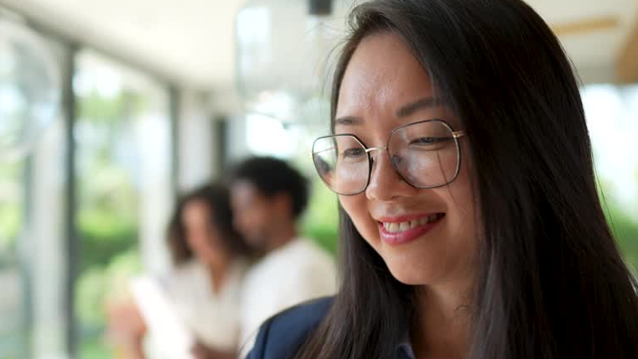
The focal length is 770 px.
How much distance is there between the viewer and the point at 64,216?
171 inches

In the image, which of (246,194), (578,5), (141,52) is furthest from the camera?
(141,52)

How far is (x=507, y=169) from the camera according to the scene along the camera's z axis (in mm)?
886

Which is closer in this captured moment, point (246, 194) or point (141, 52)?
point (246, 194)

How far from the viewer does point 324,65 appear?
1291mm

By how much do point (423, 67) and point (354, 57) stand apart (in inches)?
5.1

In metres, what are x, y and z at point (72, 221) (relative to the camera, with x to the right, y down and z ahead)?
(-1.44, 0.25, 4.37)

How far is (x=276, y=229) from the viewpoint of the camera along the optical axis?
2.57 metres

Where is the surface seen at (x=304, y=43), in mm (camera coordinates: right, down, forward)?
(-26, -238, 1346)

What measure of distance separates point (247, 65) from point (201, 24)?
10.0 ft

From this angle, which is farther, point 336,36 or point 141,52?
point 141,52

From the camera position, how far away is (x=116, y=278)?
506 centimetres

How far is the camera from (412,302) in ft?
3.63

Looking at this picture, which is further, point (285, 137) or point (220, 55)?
point (220, 55)

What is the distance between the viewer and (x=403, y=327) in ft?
3.51

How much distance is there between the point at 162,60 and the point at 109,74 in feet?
1.43

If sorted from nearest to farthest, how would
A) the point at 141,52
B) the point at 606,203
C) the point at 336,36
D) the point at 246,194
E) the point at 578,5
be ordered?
the point at 606,203
the point at 336,36
the point at 246,194
the point at 578,5
the point at 141,52

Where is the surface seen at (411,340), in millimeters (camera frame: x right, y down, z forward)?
(126, 223, 1074)

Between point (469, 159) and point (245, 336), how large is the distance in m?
1.74

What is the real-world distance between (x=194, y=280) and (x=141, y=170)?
113 inches

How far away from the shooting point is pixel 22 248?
157 inches

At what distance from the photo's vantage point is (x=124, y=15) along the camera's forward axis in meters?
4.08

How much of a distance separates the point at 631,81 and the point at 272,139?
267 centimetres
